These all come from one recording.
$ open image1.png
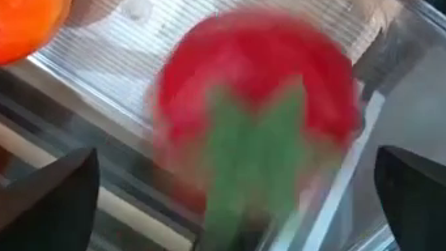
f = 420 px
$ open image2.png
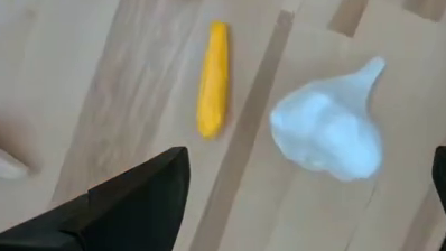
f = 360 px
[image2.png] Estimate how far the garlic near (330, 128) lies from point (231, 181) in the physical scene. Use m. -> 0.086 m.
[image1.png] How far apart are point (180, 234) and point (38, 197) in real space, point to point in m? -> 0.216 m.
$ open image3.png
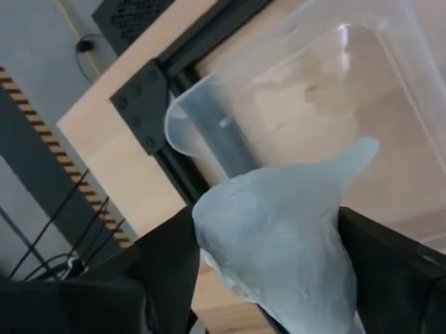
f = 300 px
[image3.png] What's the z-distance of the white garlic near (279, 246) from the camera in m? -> 0.084 m.
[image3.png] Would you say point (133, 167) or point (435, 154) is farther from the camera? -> Point (133, 167).
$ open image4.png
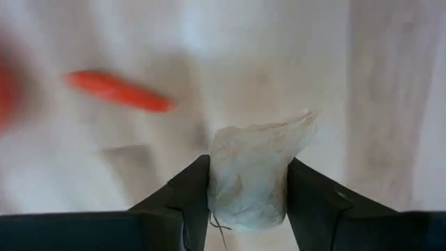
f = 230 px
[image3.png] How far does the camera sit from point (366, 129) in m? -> 0.212 m.
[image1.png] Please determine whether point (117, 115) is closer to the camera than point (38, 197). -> No.
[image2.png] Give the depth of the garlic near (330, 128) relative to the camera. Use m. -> 0.156 m.
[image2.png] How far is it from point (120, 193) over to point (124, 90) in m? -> 0.155 m.
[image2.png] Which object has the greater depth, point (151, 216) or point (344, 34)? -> Point (344, 34).
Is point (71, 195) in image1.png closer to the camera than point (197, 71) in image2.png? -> Yes.
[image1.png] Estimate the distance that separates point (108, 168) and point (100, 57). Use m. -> 0.074 m.
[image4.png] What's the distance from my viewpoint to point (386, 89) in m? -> 0.133 m.
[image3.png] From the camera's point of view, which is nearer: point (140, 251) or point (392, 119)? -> Point (140, 251).
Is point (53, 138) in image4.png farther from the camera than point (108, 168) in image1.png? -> No.
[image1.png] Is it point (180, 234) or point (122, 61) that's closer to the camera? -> Point (122, 61).
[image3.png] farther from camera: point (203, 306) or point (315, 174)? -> Point (203, 306).
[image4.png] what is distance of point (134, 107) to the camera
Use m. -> 0.145 m.
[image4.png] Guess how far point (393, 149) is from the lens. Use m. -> 0.148 m.
